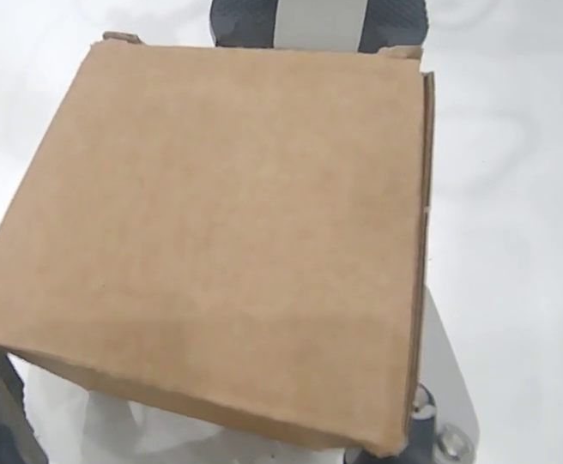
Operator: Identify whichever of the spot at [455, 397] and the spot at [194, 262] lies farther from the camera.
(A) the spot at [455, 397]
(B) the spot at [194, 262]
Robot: (A)
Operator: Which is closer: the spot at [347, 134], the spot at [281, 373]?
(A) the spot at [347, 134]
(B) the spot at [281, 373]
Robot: (B)
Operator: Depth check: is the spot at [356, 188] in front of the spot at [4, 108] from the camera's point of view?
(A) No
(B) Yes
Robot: (B)
